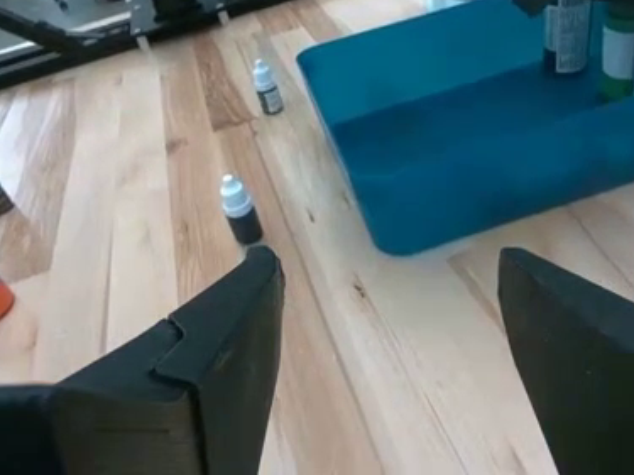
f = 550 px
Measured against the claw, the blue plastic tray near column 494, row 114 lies right.
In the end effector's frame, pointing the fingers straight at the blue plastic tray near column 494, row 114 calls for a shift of 4.2 inches right and 1.9 inches down.
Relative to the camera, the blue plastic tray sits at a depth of 16.6 inches.
